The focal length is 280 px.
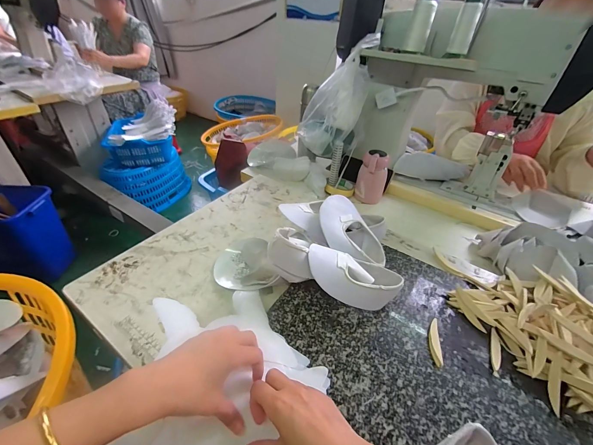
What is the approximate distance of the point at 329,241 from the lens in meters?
0.485

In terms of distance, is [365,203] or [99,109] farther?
[99,109]

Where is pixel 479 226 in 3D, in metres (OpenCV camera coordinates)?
(0.489, 0.011, 0.756)

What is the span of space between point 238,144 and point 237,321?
77.4 cm

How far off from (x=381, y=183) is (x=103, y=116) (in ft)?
7.906

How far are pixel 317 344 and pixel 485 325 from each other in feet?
0.908

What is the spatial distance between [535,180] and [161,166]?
215.6 centimetres

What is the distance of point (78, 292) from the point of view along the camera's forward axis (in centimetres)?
48.9

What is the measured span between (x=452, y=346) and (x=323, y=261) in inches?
9.24

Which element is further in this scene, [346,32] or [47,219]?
[47,219]

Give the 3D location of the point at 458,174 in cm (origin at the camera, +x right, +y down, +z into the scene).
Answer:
(51.2, -15.3, 89.0)

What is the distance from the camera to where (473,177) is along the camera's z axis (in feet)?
2.726

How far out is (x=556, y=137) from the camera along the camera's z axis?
0.968m

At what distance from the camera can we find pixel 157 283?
1.693 feet

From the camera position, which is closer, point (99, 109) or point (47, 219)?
point (47, 219)

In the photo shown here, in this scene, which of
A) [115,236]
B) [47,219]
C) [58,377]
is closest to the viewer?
[58,377]

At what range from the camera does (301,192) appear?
784 mm

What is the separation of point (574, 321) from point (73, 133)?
2.824m

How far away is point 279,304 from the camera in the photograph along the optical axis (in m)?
0.472

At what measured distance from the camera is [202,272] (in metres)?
0.540

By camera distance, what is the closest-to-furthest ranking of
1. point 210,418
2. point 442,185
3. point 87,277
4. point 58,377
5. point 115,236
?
point 210,418, point 58,377, point 87,277, point 442,185, point 115,236

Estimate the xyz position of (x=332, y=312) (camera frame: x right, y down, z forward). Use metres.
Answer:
(0.060, 0.149, 0.467)

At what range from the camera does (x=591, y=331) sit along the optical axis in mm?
400
